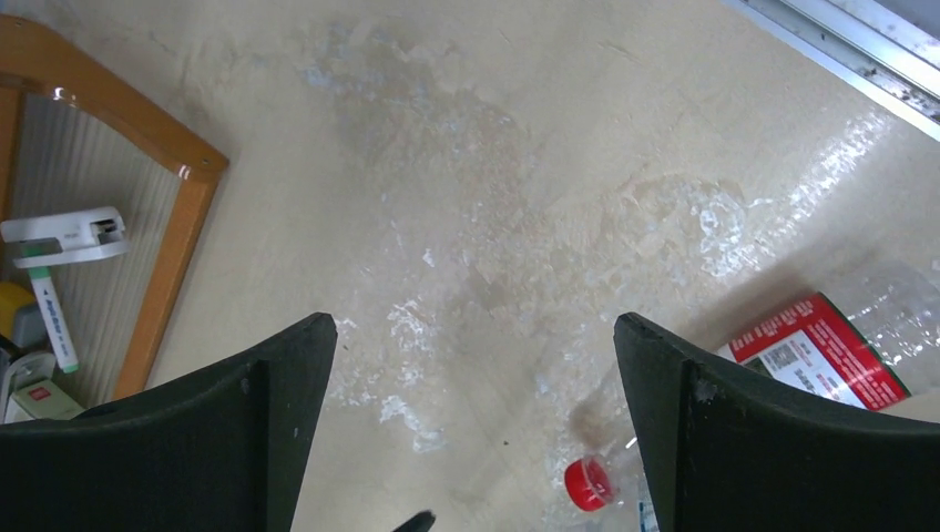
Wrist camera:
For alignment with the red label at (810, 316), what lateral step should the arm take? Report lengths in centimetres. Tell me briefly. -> Just about 17.1 cm right.
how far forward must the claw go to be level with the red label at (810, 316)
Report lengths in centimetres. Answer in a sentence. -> It's 5.2 cm.
